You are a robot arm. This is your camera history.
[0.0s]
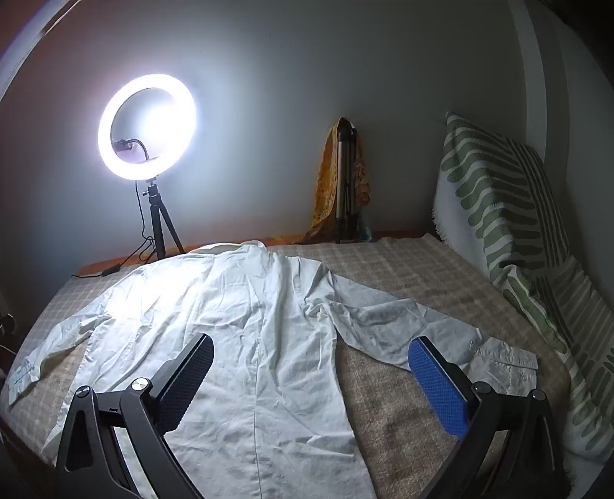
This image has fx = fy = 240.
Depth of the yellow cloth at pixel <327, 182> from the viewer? Roughly 57.7 centimeters
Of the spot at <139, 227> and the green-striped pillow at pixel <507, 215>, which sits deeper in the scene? The spot at <139, 227>
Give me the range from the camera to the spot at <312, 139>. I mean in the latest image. Roughly 52.9 centimeters
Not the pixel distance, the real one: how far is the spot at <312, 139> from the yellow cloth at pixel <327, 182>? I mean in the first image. Roughly 11.9 centimeters
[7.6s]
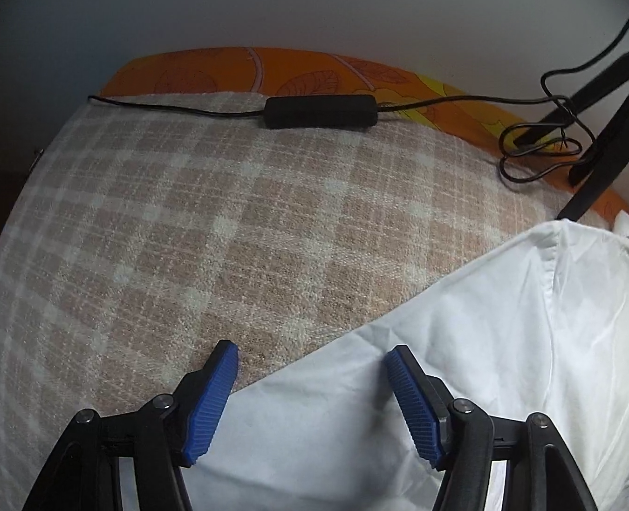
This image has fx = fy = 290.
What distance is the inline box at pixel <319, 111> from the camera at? Roughly 16.2 centimeters
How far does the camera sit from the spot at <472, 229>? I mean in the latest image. Roughly 14.8 centimeters
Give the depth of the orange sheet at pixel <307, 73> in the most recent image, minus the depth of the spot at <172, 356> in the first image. -9.3 centimeters
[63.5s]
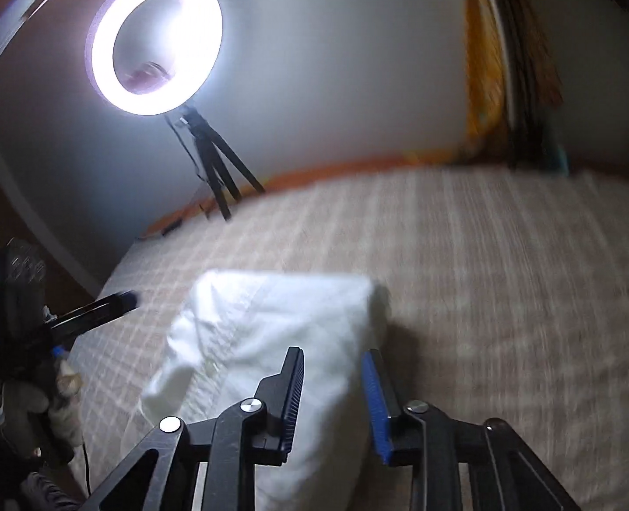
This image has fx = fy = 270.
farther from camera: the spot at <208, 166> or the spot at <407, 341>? The spot at <208, 166>
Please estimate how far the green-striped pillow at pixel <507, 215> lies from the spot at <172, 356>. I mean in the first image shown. Roughly 77.9 centimeters
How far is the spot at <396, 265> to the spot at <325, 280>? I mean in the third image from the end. Roughly 18.3 centimeters
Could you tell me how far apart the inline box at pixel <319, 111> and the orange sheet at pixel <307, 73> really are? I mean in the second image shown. Roughly 6.3 centimeters
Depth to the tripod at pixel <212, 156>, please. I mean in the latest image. Roughly 42.0 centimeters
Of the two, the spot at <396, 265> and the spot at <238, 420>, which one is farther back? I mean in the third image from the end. The spot at <396, 265>
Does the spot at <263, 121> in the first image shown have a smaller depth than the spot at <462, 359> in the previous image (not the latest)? Nope
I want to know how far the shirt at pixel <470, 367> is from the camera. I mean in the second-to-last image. Roughly 11.5 centimeters
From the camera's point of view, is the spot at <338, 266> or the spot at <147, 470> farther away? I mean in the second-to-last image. The spot at <338, 266>
